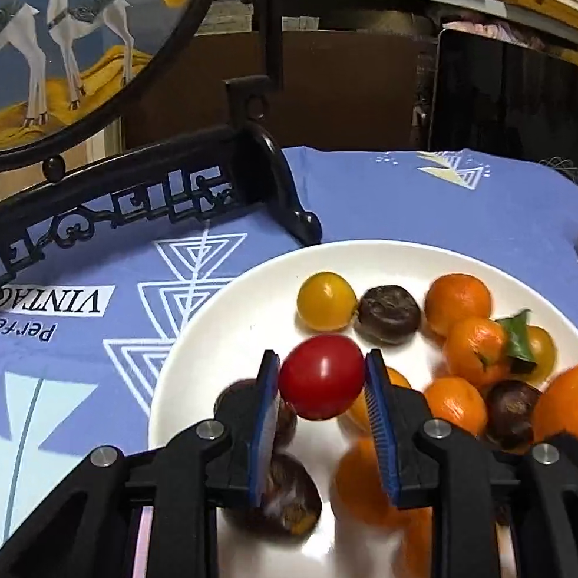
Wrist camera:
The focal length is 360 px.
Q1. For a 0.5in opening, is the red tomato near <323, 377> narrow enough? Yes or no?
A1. no

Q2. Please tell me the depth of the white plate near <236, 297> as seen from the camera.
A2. ~0.215m

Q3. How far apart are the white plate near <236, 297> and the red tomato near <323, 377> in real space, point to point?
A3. ~0.121m

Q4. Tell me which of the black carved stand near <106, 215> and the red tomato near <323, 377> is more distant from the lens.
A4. the black carved stand

